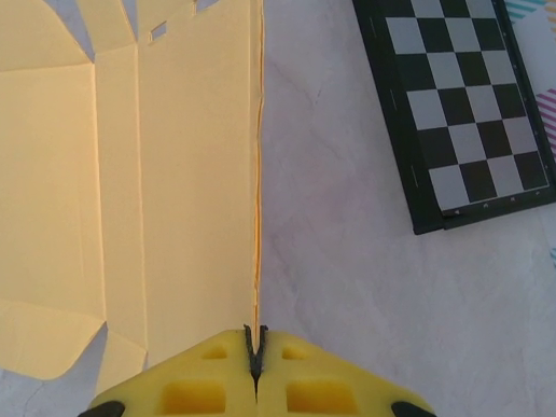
quick check: the spot at <311, 169> or the spot at <121, 235> closer to cam? Reply in plain English.
The spot at <121, 235>, it seems.
I need the actual distance from the spot at <121, 235> to the spot at <422, 311>, not the on-screen one. Reply in plain English.
Roughly 33 cm in a straight line.
110 cm — is the spot at <378, 131> closer than that to the camera? Write 1 for yes and 0 for no.
1
Camera distance of the spot at <365, 35>? Reply in plain English.
About 45 cm.
Give me the depth of the spot at <422, 311>. Reply in plain English.
Around 43 cm.
how far away is the spot at <401, 35> from the camera in this shot
Reply in plain English.
The camera is 43 cm from the spot at <401, 35>.
In this picture, how far from the camera is the spot at <529, 344>? Reply in plain English.
The camera is 48 cm from the spot at <529, 344>.
